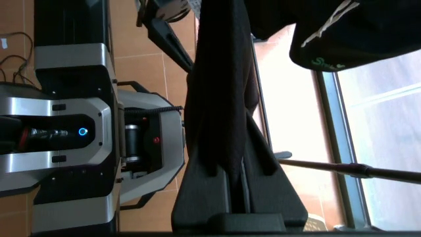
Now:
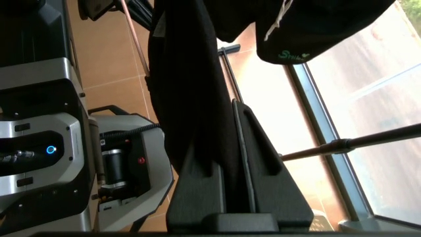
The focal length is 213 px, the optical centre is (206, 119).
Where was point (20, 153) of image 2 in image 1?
[56, 132]
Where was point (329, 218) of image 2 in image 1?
[327, 222]
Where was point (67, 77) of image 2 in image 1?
[103, 63]
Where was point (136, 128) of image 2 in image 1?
[155, 108]
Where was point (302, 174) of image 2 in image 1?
[308, 175]
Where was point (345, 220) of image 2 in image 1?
[341, 225]
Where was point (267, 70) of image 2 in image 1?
[292, 65]
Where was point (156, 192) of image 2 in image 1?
[167, 172]
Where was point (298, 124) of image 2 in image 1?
[314, 125]
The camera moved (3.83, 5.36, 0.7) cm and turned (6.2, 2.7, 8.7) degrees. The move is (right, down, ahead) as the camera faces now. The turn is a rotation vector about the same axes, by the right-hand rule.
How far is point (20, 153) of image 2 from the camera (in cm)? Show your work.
Same point in image 1: (56, 132)
Lens distortion: small
With the camera's turn undone = (56, 132) rotated by (-6.2, -2.7, -8.7) degrees = (43, 181)
Parallax in y = 181 − 153 = 28 px
Pixels from centre = 181 − 119 = 62 px
Depth = (focal length × move down − pixels from centre × move ahead) ÷ parallax = (213 × 5.36 − 62 × 0.7) ÷ 28 = (1141.68 − 43.4) ÷ 28 = 1098.28 ÷ 28 = 39.2 cm
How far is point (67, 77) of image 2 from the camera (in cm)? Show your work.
Same point in image 1: (103, 63)
Lens distortion: small
With the camera's turn undone = (103, 63) rotated by (-6.2, -2.7, -8.7) degrees = (87, 103)
Parallax in y = 103 − 77 = 26 px
Pixels from centre = 103 − 119 = -16 px
Depth = (focal length × move down − pixels from centre × move ahead) ÷ parallax = (213 × 5.36 − (-16) × 0.7) ÷ 26 = (1141.68 − (-11.2)) ÷ 26 = 1152.88 ÷ 26 = 44.3 cm
